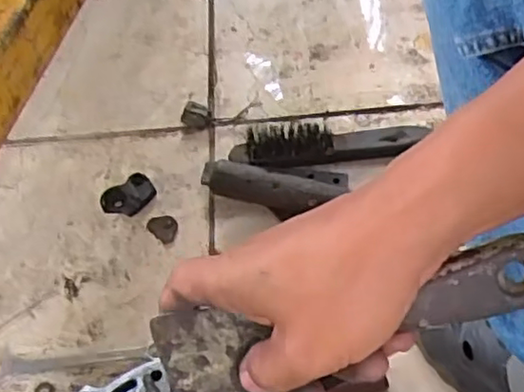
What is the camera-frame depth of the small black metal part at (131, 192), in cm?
68.4
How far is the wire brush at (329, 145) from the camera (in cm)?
71.7
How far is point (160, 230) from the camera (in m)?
0.666
